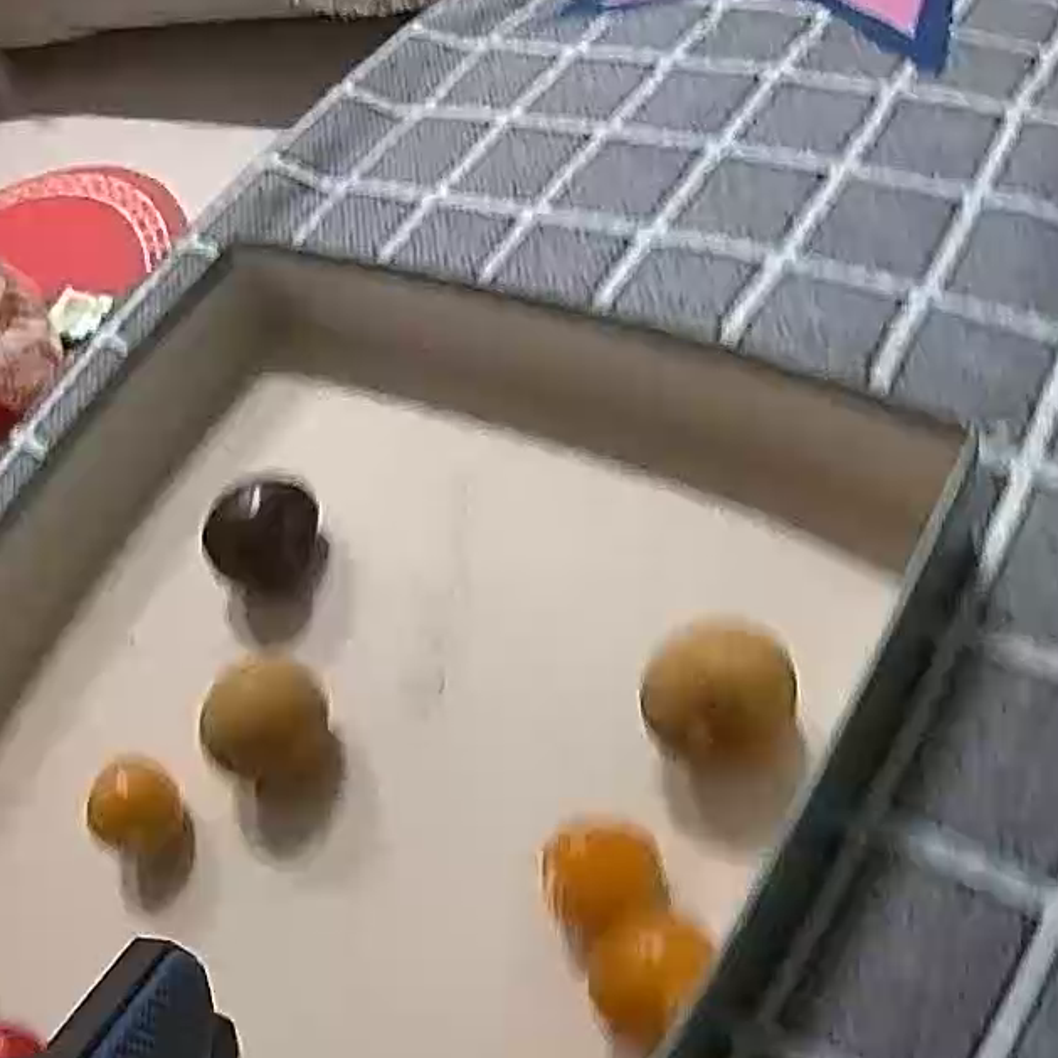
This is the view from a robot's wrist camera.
Where should a robot be, left or right of the dark fruit at pixel (259, 534), to pull it away from the side edge of the picture it's nearest?
right
To find the dark fruit at pixel (259, 534) in the image after spotting the orange fruit at pixel (604, 868), should I look left or right?
left
Counting pixel rows from the top of the image, which of the dark fruit at pixel (259, 534) or the orange fruit at pixel (604, 868) has the higher row index?
the orange fruit
